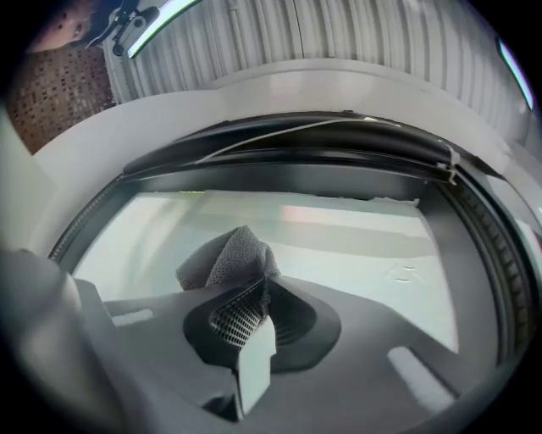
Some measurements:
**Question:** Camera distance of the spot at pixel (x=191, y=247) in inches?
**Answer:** 6.3 in

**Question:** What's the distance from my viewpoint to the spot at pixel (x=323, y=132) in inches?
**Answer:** 5.1 in

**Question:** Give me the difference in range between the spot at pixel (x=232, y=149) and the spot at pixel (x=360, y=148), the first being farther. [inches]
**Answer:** 1.4 in

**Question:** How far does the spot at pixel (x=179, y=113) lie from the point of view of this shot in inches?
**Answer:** 20.4 in

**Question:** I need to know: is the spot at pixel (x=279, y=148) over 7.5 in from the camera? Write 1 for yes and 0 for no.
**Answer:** 0

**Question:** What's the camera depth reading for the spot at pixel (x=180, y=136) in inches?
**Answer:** 22.7 in

